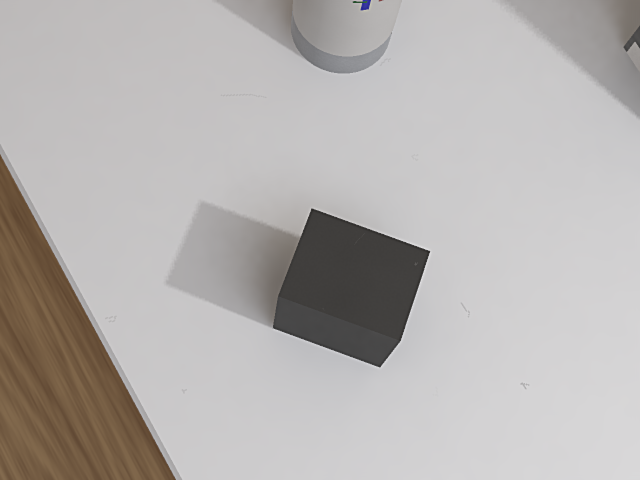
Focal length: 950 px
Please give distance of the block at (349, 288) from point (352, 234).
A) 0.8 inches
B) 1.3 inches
A

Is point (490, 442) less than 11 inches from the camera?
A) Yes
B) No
B

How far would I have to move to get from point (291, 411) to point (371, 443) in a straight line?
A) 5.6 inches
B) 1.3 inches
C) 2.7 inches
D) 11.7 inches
B

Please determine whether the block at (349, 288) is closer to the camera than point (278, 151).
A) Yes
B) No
A

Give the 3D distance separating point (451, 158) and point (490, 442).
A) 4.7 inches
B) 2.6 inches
A

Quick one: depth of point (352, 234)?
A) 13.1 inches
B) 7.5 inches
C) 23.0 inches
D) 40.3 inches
A

